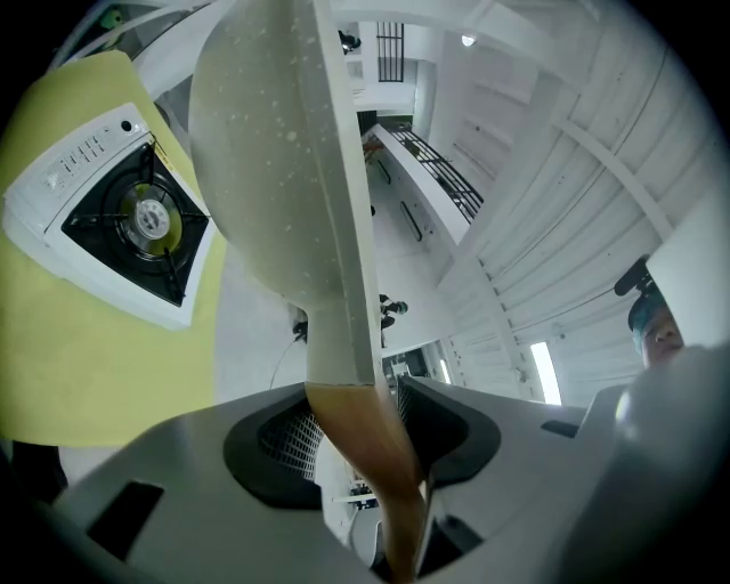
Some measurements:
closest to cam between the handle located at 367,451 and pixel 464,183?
It's the handle located at 367,451.
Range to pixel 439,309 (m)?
Roughly 3.30 metres from the viewpoint.
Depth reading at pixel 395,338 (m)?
The depth is 3.14 metres.
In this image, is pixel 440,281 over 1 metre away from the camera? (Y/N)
Y
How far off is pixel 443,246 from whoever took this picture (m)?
3.12 metres from the camera.
